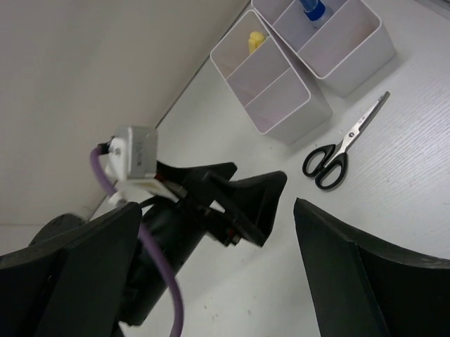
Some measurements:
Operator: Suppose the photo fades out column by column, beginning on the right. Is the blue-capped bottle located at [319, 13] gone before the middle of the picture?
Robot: yes
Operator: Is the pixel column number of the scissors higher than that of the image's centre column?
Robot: yes
